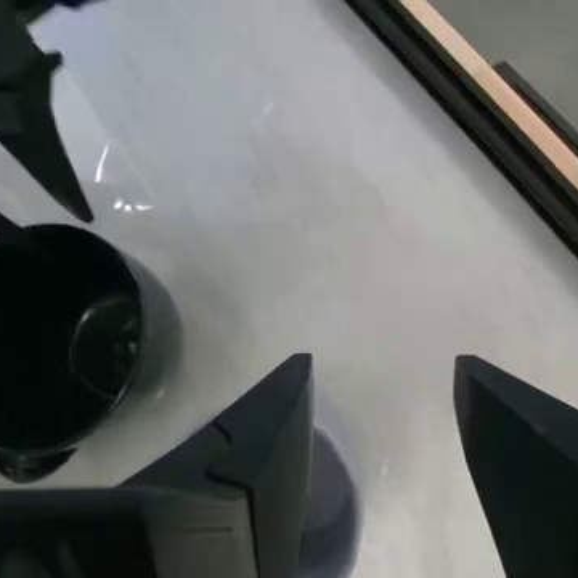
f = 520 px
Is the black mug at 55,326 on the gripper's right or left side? left
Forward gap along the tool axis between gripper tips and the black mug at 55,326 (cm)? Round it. 18
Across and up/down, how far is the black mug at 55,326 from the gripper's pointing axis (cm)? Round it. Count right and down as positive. (-18, 7)
